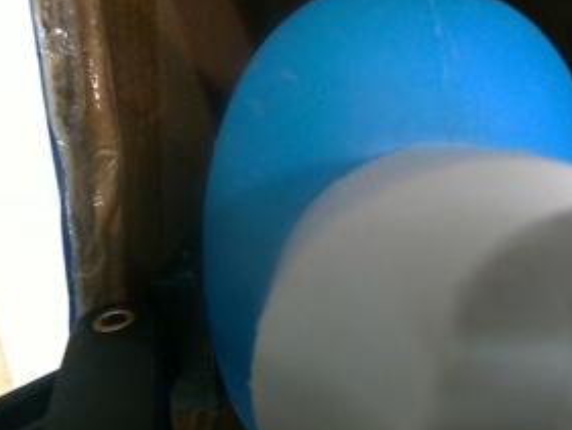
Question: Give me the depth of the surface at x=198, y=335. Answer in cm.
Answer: 9.3 centimeters

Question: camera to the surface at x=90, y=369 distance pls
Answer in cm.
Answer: 7.4 centimeters

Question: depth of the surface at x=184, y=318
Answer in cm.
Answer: 9.2 centimeters

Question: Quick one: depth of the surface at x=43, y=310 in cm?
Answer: 25.6 centimeters

